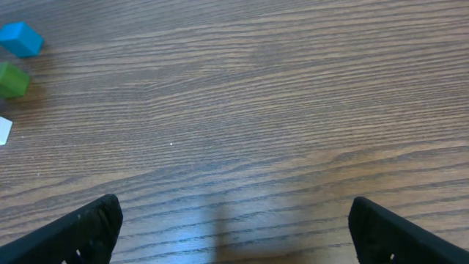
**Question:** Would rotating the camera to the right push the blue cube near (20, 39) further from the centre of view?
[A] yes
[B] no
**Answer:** A

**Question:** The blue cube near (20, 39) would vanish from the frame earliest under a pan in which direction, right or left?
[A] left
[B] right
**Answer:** B

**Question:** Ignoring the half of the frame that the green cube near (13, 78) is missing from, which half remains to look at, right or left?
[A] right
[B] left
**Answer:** B

